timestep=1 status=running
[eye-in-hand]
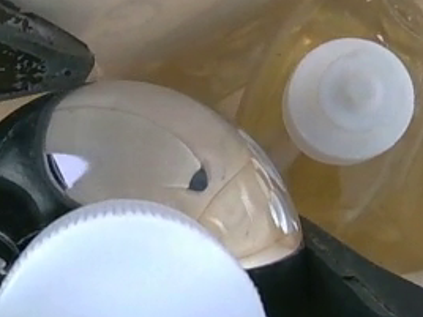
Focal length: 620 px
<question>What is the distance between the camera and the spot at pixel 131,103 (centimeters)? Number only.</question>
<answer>11.6</answer>
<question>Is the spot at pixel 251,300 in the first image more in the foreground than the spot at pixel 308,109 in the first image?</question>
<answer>Yes.</answer>
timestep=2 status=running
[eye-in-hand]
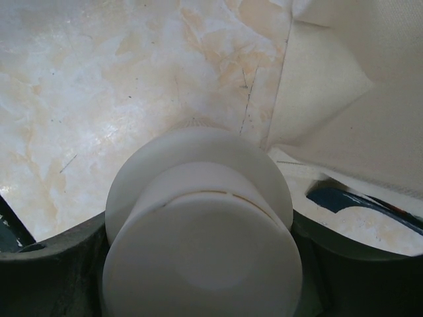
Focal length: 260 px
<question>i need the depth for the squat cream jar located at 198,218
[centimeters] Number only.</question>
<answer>6.8</answer>
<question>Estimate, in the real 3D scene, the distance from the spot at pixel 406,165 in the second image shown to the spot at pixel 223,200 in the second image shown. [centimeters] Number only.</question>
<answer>9.3</answer>
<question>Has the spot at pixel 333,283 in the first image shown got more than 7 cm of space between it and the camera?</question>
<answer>Yes.</answer>
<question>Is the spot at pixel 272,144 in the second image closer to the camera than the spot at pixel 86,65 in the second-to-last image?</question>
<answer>No.</answer>
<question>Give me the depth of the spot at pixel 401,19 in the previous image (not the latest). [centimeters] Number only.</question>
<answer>18.7</answer>
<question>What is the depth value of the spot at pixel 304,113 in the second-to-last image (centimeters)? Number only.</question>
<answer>15.2</answer>
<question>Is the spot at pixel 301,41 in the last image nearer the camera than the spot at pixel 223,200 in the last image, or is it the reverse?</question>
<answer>spot at pixel 223,200 in the last image</answer>
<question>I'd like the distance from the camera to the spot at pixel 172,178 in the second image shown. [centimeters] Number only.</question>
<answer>8.4</answer>
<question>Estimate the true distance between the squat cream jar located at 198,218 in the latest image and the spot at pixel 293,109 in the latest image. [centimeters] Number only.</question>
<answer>17.0</answer>
